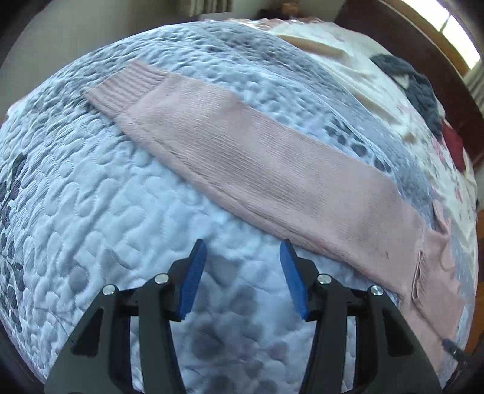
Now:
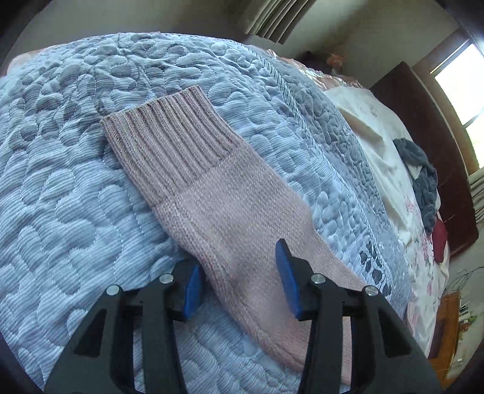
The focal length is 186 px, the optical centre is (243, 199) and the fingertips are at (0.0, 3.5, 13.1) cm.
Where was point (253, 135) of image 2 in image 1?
[180, 68]
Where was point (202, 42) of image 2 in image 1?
[139, 36]
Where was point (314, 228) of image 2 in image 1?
[247, 105]
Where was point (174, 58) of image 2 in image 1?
[120, 52]
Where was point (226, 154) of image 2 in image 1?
[159, 82]
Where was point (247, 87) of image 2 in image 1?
[175, 46]
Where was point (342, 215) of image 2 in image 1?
[283, 96]
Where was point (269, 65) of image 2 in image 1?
[195, 28]
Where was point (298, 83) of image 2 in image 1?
[221, 28]
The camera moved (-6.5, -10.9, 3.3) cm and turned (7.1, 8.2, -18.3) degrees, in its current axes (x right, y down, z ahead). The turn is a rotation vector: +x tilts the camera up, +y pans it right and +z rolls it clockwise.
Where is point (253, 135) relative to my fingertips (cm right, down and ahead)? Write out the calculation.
In image 1: (180, 68)
Lens distortion: too large to triangulate
Estimated depth ≈ 16.7 cm
Right of the camera ≈ 1.0 cm
Down from the camera ≈ -5.9 cm
From the fingertips = (right, down, depth) - fingertips = (1.0, -5.9, 16.7) - (0.0, 3.5, 13.1) = (1.0, -9.4, 3.6) cm
If I closed now, would that point be between the fingertips? no
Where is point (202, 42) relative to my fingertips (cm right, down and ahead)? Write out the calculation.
In image 1: (139, 36)
Lens distortion: too large to triangulate
Estimated depth ≈ 17.7 cm
Right of the camera ≈ -5.4 cm
Down from the camera ≈ -20.8 cm
From the fingertips = (right, down, depth) - fingertips = (-5.4, -20.8, 17.7) - (0.0, 3.5, 13.1) = (-5.4, -24.3, 4.6) cm
If I closed now, would that point be between the fingertips? no
